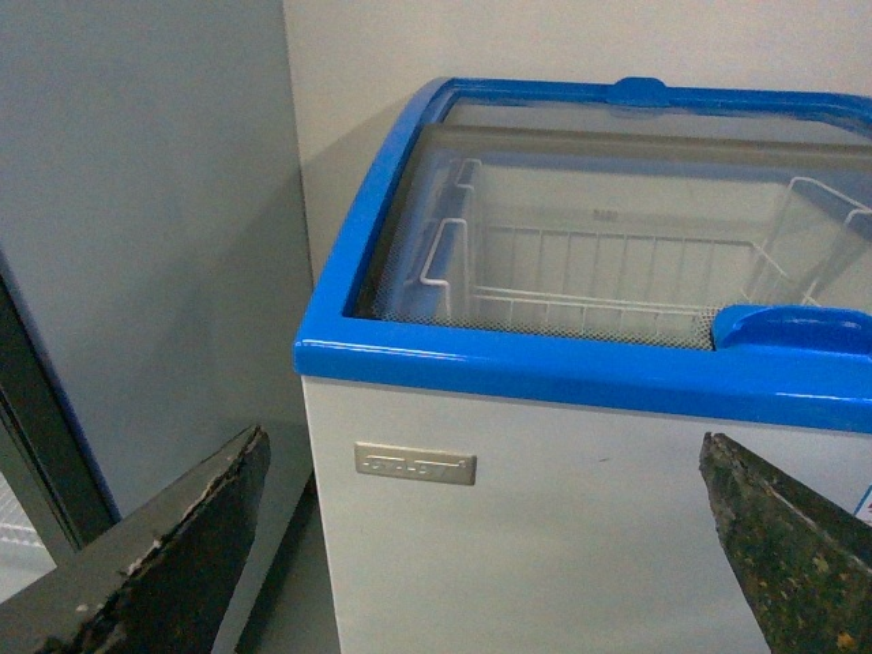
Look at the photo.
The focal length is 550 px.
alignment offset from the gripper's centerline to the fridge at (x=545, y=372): right: 45 mm and down: 80 mm
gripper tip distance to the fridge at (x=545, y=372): 172 mm
